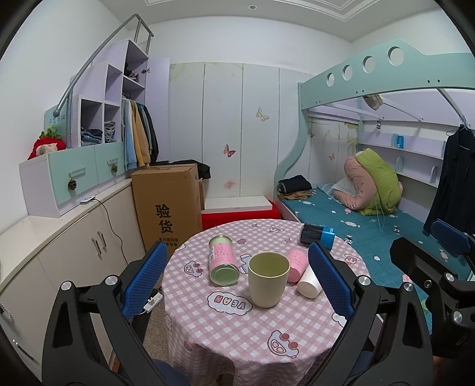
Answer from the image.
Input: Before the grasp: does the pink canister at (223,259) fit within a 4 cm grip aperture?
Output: no
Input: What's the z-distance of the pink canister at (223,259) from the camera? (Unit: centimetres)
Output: roughly 38.7 cm
